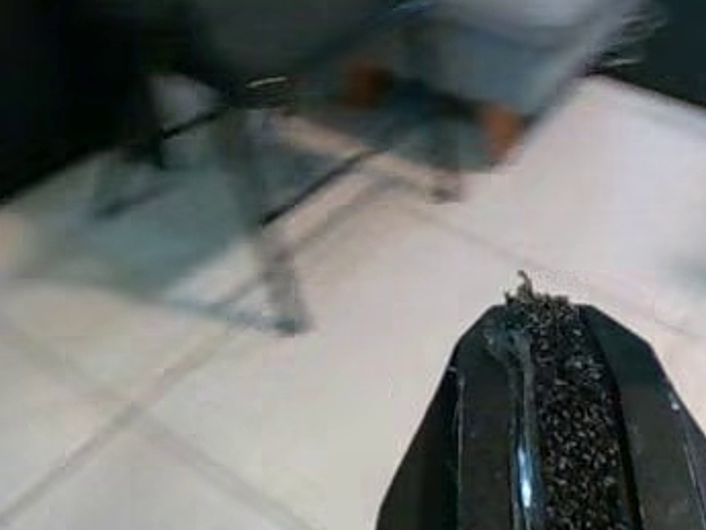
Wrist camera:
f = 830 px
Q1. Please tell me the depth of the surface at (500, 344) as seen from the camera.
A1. The depth is 3.4in.

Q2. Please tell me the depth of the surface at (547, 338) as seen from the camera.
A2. The depth is 3.3in.

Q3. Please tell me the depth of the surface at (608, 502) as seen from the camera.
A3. The depth is 2.7in.

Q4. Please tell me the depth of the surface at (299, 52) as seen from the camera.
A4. The depth is 40.8in.

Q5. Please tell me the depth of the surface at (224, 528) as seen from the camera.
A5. The depth is 39.7in.

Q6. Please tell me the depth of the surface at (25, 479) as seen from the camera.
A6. The depth is 42.4in.

